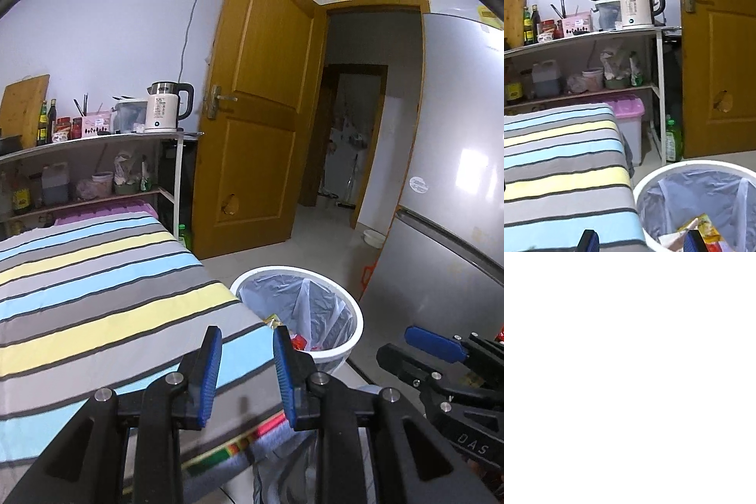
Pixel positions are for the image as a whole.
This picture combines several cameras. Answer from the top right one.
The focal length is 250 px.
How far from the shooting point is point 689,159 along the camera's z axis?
137.5 centimetres

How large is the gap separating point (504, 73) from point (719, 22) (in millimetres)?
1220

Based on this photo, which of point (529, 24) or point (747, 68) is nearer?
point (747, 68)

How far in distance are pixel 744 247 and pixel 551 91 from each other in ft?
4.22

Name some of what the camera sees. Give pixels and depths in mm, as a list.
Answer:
- striped table [545,187]: 332 mm
- metal shelf [578,38]: 1039 mm

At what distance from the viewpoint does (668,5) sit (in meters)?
1.42

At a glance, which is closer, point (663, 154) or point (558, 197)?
point (558, 197)

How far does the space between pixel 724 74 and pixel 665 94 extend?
35.1 centimetres

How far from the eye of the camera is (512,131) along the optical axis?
1.888 feet

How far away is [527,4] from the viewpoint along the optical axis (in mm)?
1330

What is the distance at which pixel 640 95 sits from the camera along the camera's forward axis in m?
1.54

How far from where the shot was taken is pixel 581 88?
4.550 ft

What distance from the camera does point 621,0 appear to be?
3.330ft

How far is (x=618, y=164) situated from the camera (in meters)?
0.38

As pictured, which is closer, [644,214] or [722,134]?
[644,214]

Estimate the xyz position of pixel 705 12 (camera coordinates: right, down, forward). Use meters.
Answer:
(0.357, -0.582, 1.089)

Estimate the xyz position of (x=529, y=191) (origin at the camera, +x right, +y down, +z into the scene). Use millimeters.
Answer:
(-148, 90, 327)

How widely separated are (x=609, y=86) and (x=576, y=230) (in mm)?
1203
